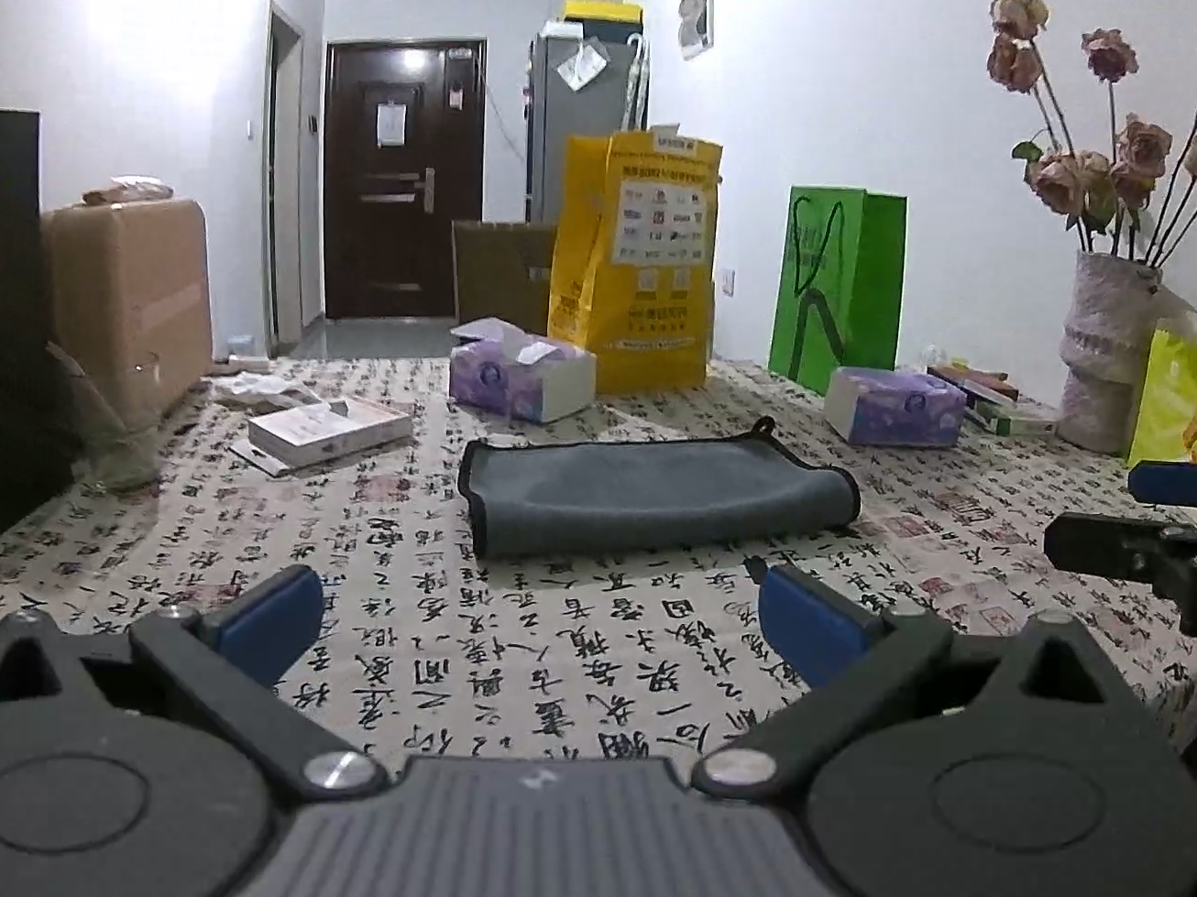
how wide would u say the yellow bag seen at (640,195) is 195 millimeters
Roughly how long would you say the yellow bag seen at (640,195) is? 307 millimeters
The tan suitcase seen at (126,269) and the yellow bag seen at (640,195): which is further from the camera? the yellow bag
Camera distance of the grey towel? 480 millimeters
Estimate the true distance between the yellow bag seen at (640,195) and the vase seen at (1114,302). 594 millimeters
